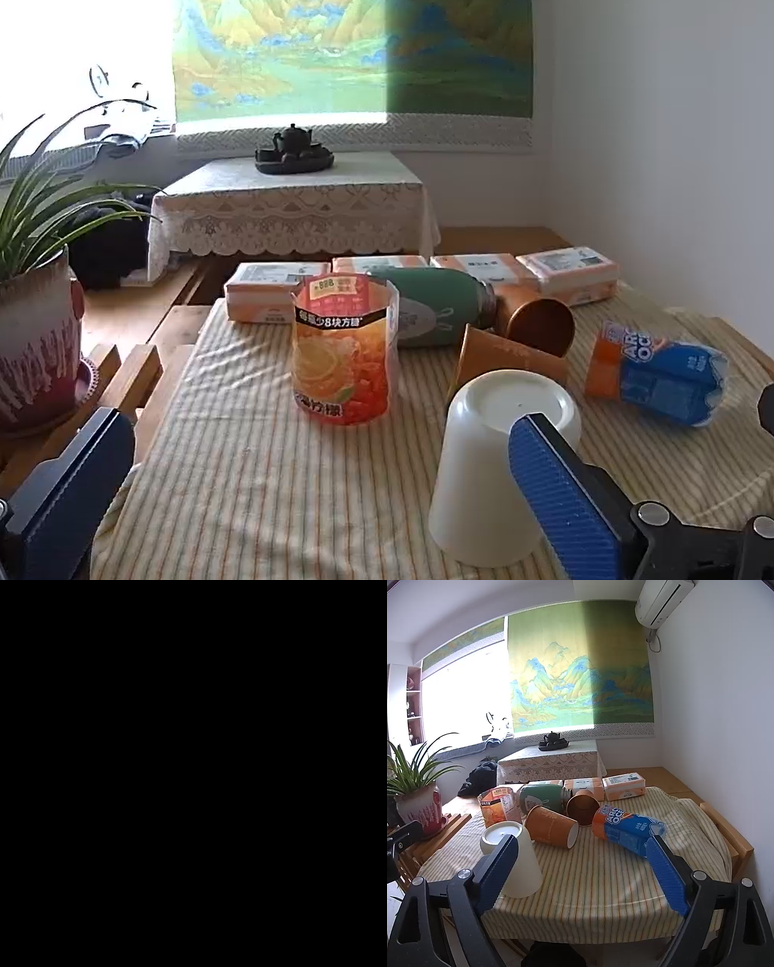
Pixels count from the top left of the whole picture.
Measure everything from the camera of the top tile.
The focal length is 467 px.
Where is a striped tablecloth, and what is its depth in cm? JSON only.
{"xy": [260, 508], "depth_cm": 26.7}
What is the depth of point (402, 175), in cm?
122.3
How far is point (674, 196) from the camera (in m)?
0.992
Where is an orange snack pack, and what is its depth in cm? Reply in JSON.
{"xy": [342, 351], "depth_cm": 31.4}
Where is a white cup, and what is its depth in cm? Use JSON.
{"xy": [498, 471], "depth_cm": 19.2}
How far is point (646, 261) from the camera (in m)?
1.154
